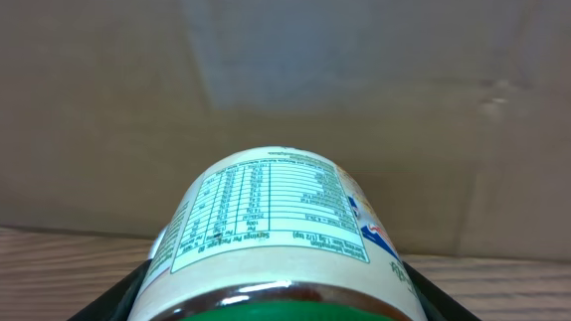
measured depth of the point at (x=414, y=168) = 0.18 m
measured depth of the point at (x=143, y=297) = 0.07 m
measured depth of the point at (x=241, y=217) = 0.07 m
